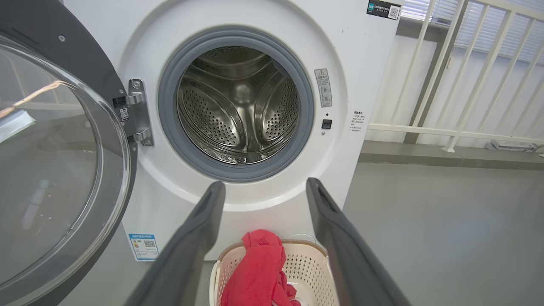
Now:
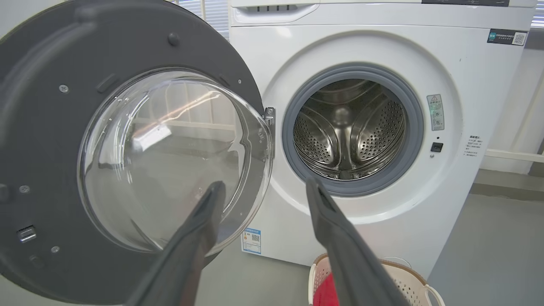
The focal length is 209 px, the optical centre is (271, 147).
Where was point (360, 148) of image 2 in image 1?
[265, 128]
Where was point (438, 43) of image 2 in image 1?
[323, 10]
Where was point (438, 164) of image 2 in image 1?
[329, 141]
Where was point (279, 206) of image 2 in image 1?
[169, 203]
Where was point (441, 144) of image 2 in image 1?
[330, 121]
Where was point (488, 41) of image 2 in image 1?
[367, 12]
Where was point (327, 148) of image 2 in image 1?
[232, 130]
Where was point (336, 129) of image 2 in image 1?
[239, 108]
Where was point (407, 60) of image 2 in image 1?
[293, 28]
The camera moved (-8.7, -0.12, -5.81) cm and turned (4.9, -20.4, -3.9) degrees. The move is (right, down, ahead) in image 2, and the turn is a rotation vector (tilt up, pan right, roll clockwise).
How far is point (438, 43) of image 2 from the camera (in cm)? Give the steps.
Same point in image 1: (323, 10)
Lens distortion: too large to triangulate
Depth ≈ 36.9 cm
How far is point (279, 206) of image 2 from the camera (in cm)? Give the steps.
Same point in image 1: (169, 203)
Lens distortion: small
With the camera's turn undone = (169, 203) rotated by (-4.9, 20.4, 3.9) degrees = (245, 212)
Shift in x = 245 - 279 = -34 px
Pixels from centre = 245 - 271 = -26 px
Depth = (focal length · move right - pixels from centre · move ahead) / shift = (209 · (-8.7) - (-26) · (-5.81)) / (-34) = (-1818.3 - 151.06) / (-34) = -1969.36 / (-34) = 57.9 cm
